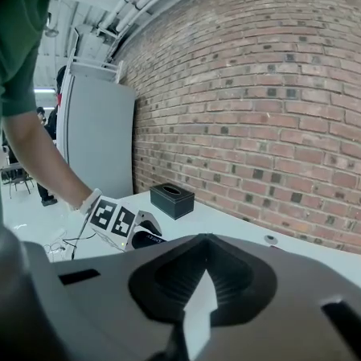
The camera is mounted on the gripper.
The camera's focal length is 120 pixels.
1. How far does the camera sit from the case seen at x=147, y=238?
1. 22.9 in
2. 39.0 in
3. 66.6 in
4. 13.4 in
4.
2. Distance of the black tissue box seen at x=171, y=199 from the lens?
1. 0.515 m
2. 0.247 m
1.
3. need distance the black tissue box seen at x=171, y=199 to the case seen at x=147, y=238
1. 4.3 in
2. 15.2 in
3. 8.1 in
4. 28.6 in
3.
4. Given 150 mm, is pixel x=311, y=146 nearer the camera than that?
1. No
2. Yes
1.
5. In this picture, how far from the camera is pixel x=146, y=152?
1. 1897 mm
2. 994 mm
2.
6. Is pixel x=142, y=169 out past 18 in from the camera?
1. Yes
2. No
1.
